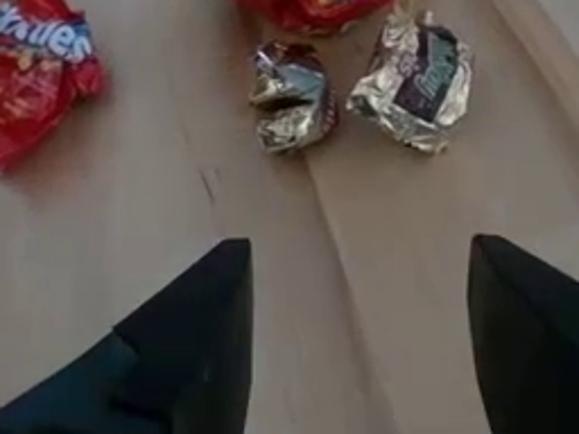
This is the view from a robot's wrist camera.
<question>Suppose the fingers open to 1.8 inches. Is the gold-and-dark wrapper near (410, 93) narrow enough to slip between them?
Options: No | Yes</question>
<answer>Yes</answer>
<question>Which way should someone move the gold-and-dark wrapper so it appears centred left-to-right in the photo, with the camera unchanged?
Options: left | right</question>
<answer>left</answer>
